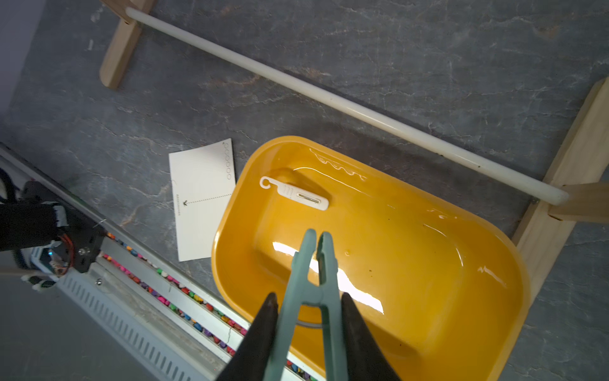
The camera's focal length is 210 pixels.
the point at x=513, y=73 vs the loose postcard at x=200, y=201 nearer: The point at x=513, y=73.
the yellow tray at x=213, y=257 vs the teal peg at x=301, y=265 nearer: The teal peg.
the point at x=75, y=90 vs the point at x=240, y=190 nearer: The point at x=240, y=190.
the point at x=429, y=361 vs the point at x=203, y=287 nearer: The point at x=429, y=361.
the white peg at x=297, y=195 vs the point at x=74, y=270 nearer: The white peg at x=297, y=195.
